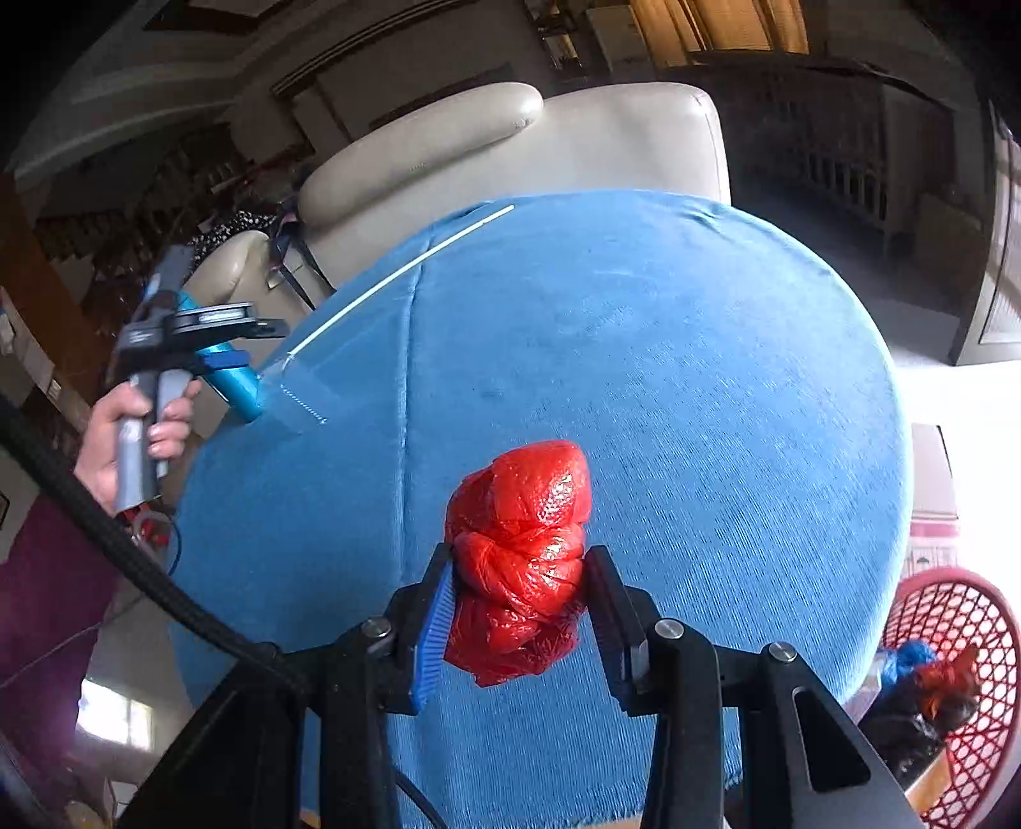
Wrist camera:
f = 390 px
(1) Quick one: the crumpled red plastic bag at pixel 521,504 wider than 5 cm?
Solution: Nope
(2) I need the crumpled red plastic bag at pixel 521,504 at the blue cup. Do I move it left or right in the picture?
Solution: Left
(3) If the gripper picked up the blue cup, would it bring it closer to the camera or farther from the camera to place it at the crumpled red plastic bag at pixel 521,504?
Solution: Closer
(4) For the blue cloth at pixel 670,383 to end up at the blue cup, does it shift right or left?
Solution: Left
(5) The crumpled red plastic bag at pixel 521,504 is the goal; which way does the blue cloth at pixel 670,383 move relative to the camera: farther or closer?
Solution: Closer
